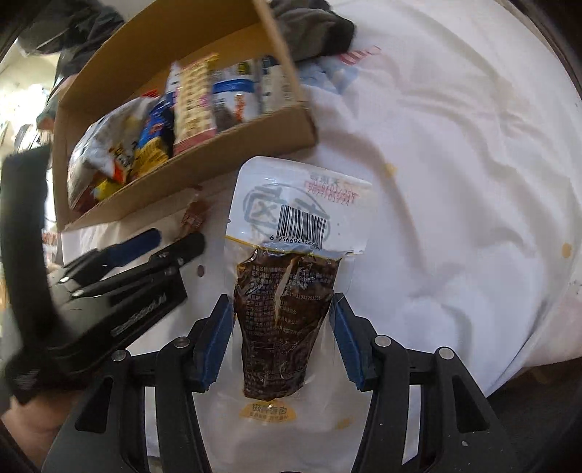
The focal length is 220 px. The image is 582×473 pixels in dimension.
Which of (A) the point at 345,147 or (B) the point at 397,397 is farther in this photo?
(A) the point at 345,147

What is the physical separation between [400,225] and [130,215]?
0.29m

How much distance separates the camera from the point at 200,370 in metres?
0.06

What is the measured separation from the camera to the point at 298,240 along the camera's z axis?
10.0 cm

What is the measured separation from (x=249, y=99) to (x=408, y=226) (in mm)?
147

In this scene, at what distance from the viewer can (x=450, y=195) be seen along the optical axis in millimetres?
129

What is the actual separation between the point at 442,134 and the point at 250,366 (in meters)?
0.22

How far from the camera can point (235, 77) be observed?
0.14m

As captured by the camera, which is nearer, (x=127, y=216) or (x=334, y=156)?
(x=334, y=156)

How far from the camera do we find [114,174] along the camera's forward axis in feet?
0.47

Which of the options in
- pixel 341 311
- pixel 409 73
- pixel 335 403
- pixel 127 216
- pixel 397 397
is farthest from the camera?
pixel 127 216

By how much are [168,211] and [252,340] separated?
173mm

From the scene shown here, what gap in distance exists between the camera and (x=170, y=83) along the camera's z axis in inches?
5.29

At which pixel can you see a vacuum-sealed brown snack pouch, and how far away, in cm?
(287, 287), 10.1 cm

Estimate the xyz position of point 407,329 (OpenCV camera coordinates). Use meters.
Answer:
(0.084, 0.058, 0.124)

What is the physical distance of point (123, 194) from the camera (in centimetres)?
14.7

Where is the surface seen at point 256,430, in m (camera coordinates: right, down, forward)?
(-0.021, 0.157, 0.138)

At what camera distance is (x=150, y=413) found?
0.543ft
